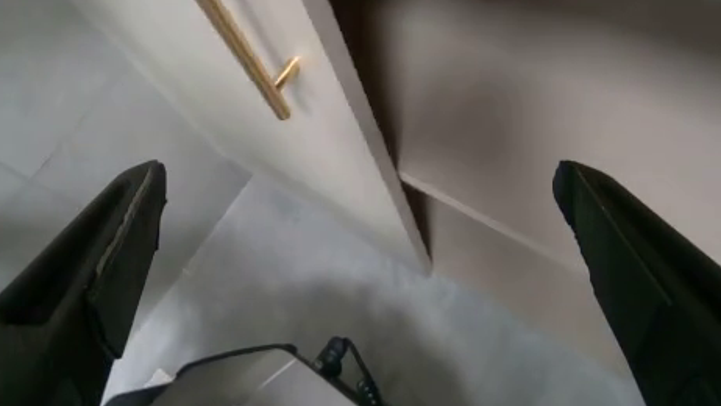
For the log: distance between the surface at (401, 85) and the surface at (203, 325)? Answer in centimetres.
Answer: Approximately 64.7 cm.
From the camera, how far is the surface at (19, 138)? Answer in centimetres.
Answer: The depth is 58.1 cm.
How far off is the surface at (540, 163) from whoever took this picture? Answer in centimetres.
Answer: The surface at (540, 163) sits about 46.1 cm away.
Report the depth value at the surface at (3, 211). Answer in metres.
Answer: 0.618 m.
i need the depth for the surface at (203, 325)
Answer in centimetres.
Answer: The surface at (203, 325) sits about 95.4 cm away.
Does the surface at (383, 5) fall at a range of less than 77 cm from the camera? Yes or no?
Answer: Yes.
